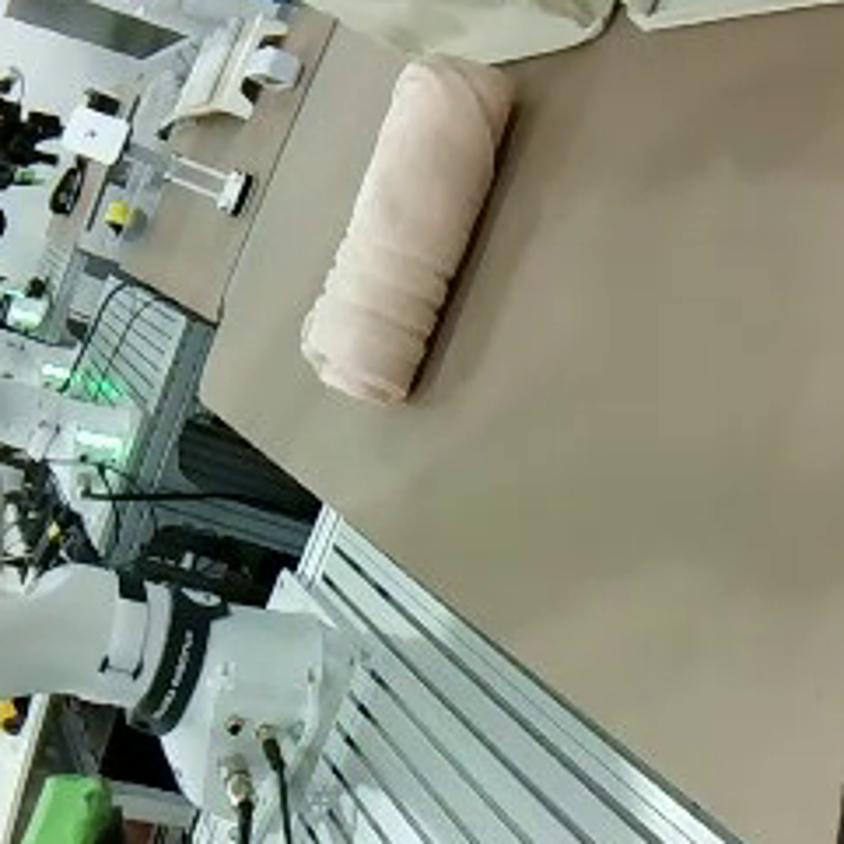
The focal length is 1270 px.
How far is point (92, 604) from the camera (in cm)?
100.2
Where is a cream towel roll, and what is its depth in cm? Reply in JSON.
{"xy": [411, 232], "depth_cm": 73.9}
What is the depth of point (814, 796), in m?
0.409
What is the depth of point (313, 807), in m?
1.041
